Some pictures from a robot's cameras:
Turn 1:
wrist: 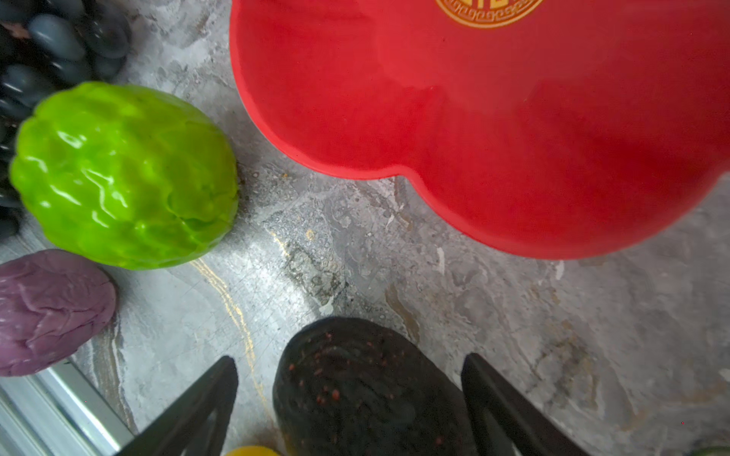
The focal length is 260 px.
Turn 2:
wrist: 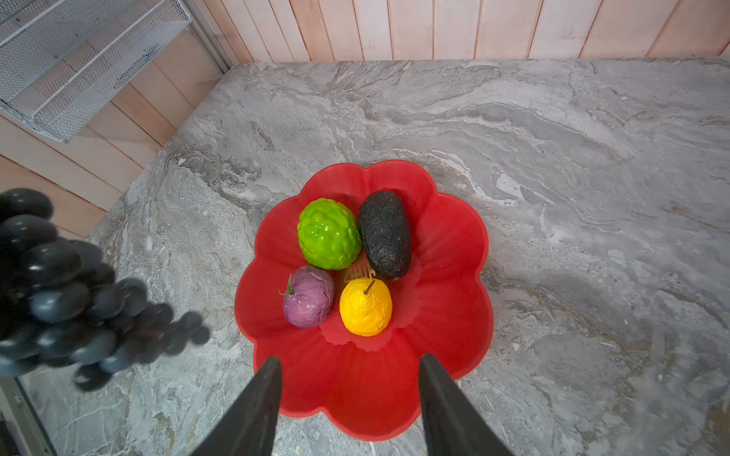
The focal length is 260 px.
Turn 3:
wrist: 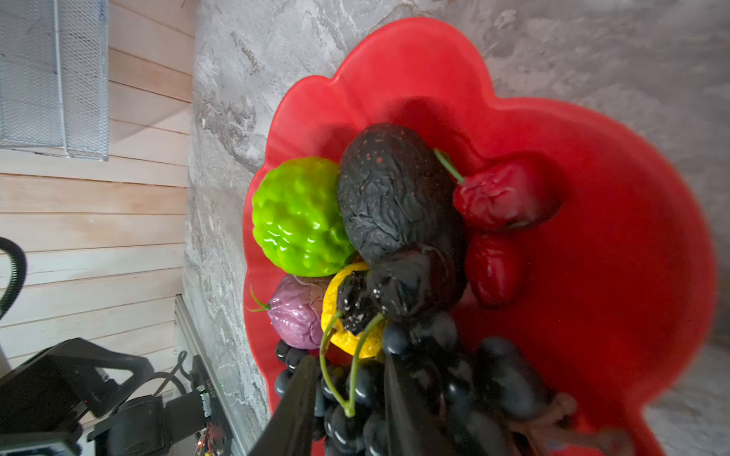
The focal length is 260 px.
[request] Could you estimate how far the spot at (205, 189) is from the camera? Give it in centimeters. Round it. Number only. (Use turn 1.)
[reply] 11
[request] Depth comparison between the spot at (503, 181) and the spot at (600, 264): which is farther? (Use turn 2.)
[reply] spot at (503, 181)
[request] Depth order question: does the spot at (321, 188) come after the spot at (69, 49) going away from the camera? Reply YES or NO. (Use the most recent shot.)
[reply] NO.
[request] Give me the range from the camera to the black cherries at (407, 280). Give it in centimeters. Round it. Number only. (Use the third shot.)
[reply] 10
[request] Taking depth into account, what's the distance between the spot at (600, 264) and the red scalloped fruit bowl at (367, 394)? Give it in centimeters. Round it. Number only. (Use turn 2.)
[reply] 24
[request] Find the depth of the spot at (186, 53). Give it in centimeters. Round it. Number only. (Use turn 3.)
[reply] 56
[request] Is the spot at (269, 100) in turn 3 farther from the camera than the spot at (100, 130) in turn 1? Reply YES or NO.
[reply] YES.
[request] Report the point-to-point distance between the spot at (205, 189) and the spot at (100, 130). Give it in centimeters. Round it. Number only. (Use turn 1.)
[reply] 4
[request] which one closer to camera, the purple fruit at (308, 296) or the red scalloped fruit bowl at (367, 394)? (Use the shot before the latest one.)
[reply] red scalloped fruit bowl
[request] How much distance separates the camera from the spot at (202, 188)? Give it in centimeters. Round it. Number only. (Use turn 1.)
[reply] 11
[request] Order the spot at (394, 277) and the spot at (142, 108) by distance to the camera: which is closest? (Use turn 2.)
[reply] spot at (394, 277)
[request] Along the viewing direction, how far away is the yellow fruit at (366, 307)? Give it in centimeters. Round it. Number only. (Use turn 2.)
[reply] 22
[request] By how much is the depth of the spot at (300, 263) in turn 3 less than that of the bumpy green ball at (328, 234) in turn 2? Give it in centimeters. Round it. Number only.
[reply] 11
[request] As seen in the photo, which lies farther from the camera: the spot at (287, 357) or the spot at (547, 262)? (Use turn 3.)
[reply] spot at (287, 357)
